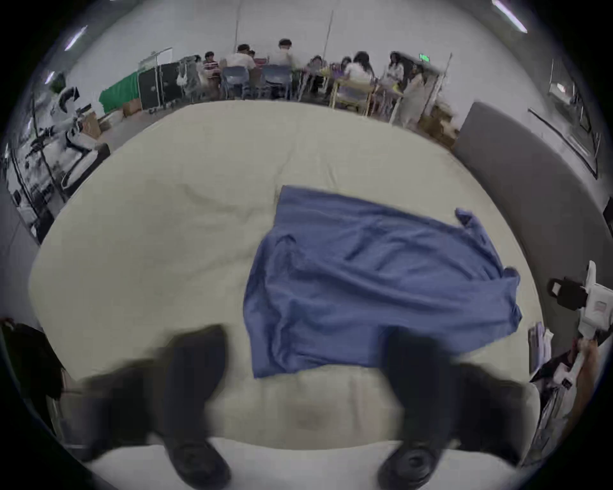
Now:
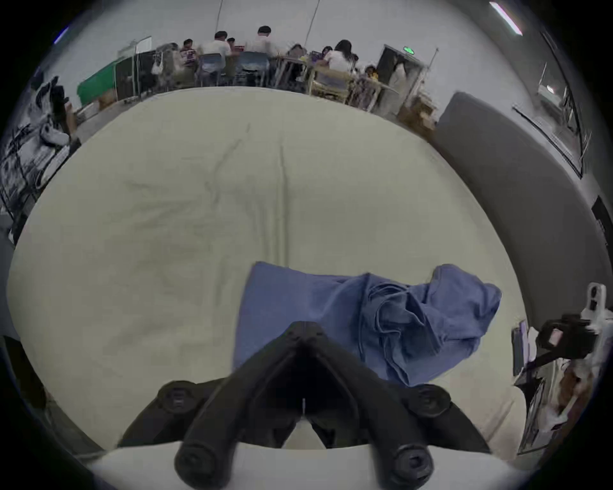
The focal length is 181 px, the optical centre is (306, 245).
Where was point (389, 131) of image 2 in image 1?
[414, 142]
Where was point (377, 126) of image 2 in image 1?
[403, 138]
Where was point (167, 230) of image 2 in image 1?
[233, 227]
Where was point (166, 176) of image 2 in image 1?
[222, 180]
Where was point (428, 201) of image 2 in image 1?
[454, 208]
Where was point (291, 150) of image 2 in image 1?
[334, 162]
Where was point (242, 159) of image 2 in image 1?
[293, 169]
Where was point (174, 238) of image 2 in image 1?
[242, 235]
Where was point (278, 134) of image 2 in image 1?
[320, 146]
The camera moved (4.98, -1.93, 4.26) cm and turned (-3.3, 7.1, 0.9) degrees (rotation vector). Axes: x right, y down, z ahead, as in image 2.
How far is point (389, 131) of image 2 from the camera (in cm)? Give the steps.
Match in image 1: (414, 142)
Lens distortion: too large to triangulate
Depth by eye: about 74.9 cm
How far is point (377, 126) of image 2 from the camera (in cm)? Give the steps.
Match in image 1: (403, 138)
Lens distortion: too large to triangulate
Depth by eye: about 73.7 cm
